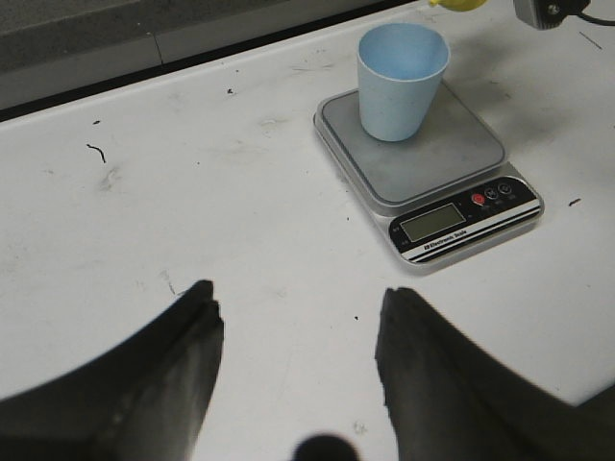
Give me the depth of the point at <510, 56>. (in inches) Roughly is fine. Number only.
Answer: 23
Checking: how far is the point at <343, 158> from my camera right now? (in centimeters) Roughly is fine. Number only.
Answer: 44
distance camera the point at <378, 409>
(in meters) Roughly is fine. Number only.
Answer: 0.34
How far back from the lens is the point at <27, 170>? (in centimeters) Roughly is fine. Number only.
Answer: 47
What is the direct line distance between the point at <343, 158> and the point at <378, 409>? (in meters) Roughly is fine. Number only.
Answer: 0.22
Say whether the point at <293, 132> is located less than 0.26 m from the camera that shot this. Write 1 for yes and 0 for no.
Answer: 0
